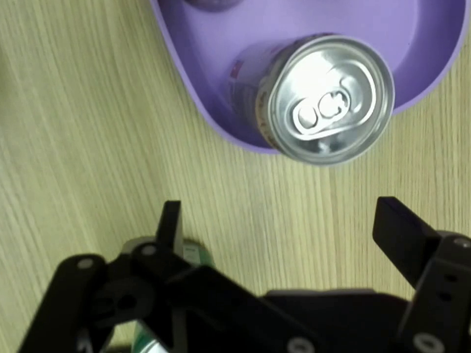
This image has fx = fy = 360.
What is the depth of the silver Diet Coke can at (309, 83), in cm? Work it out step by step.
True size: about 5.3 cm
Opposite edges: (302, 38), (322, 165)
Size in the image = sqrt((322 - 302)^2 + (165 - 38)^2) = 129 px
Distance = focal length * true size / size in the image = 360 * 5.3 / 129 = 14.8 cm
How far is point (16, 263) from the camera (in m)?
0.27
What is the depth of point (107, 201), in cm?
26.3
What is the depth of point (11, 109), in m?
0.24
